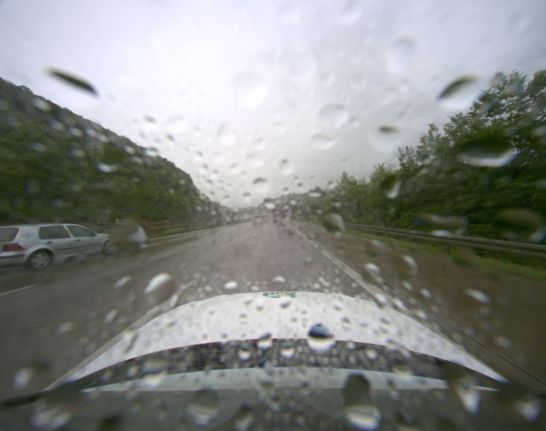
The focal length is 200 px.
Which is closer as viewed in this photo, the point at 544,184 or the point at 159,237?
the point at 544,184

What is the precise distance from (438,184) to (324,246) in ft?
40.5

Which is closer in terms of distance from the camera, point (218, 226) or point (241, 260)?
point (241, 260)

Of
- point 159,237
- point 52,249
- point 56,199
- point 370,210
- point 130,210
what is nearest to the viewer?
point 52,249

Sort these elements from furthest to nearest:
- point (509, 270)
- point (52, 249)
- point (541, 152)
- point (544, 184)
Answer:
point (541, 152)
point (544, 184)
point (52, 249)
point (509, 270)

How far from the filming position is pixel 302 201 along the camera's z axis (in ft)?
252

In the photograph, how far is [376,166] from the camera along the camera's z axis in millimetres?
26072

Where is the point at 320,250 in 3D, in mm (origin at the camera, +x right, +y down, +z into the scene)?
(1879, 1530, 8804)

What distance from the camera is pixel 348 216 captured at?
29.5m

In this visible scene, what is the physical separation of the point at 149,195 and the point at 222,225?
36072 mm

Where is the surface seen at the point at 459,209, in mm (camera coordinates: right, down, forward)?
(10278, -266, 11514)

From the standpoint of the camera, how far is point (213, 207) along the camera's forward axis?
39.5m

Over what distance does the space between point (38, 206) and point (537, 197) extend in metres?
53.6

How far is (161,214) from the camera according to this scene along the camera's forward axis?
6100cm

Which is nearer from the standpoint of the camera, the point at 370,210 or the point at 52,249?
the point at 52,249

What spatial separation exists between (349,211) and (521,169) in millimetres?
19102

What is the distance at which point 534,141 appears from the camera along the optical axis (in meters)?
8.78

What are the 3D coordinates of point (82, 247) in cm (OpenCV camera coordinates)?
(-724, 123, 763)

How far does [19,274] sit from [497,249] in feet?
44.1

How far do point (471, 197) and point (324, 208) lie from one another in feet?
104

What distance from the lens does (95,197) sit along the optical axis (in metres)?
42.9

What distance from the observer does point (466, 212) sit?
12153 millimetres

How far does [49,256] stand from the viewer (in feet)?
21.5
